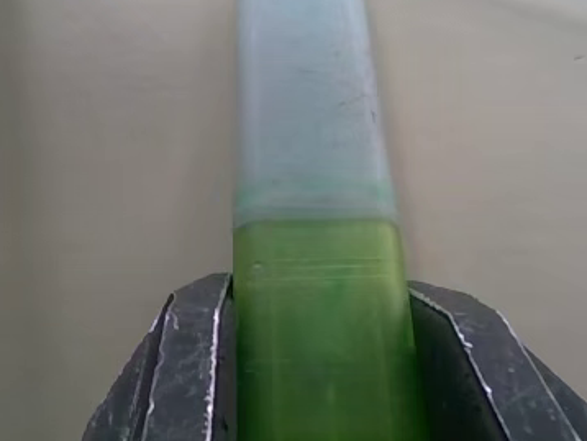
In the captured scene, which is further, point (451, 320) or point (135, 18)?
point (135, 18)

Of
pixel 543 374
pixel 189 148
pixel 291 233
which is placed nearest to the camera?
pixel 543 374

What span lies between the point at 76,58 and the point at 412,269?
8.1 centimetres

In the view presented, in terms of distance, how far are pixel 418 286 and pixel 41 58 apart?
0.091 meters

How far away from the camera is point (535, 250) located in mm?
114

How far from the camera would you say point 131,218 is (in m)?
0.115

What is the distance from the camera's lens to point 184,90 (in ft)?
0.431

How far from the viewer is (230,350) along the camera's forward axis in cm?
7.9

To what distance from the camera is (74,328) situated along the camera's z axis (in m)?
0.102

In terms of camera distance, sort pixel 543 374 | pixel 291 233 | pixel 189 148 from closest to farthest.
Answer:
pixel 543 374 → pixel 291 233 → pixel 189 148

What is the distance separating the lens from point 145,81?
0.132 meters

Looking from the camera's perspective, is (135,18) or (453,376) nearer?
(453,376)

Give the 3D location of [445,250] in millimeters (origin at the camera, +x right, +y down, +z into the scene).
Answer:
(27, 5, 115)

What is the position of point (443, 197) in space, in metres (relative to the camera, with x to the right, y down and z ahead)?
(0.027, -0.004, 0.120)

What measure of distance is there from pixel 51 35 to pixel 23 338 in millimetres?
69

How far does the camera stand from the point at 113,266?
10.9cm

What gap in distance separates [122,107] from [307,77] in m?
0.040

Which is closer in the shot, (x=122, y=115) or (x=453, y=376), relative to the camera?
(x=453, y=376)

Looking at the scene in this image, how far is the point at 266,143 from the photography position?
0.335 feet

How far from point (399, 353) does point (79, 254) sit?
57mm

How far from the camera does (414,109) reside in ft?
0.428

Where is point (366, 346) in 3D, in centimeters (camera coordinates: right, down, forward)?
(0.9, 1.6, 8.5)

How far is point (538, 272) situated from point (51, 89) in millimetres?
99
